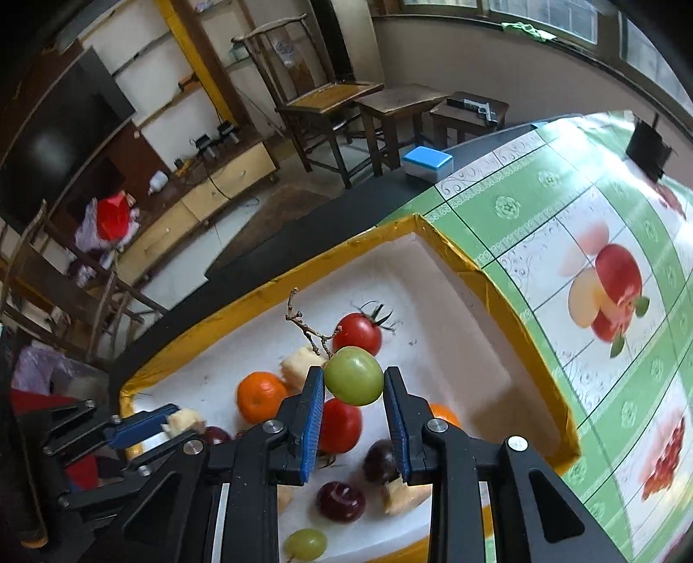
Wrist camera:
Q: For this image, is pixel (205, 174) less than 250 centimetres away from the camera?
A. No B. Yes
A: B. Yes
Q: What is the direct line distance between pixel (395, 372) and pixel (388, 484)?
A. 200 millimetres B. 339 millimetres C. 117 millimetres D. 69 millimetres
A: D. 69 millimetres
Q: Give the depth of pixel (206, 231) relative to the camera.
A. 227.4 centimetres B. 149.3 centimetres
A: B. 149.3 centimetres
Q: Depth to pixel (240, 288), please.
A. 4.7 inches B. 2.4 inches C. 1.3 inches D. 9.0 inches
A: D. 9.0 inches
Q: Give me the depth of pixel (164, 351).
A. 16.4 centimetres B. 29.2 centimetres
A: A. 16.4 centimetres
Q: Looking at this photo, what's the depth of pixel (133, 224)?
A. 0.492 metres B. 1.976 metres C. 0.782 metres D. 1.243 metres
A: D. 1.243 metres
